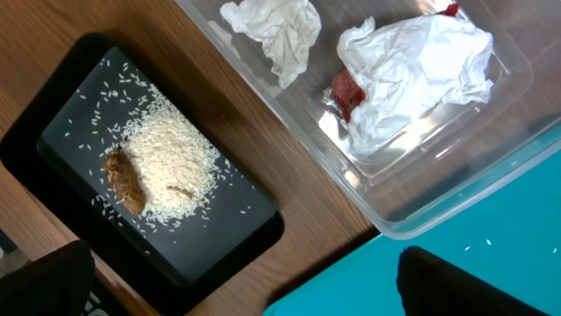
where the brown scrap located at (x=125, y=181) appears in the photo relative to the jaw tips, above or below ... above
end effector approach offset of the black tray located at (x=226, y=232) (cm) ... 21.2
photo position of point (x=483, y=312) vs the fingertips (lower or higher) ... lower
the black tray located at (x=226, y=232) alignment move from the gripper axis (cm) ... left 2.3, then down 17.7
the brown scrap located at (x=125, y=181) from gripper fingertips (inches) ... 11.1
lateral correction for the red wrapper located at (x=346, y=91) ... right
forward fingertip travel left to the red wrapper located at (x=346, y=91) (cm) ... 19.7
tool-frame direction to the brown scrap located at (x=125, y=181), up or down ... down
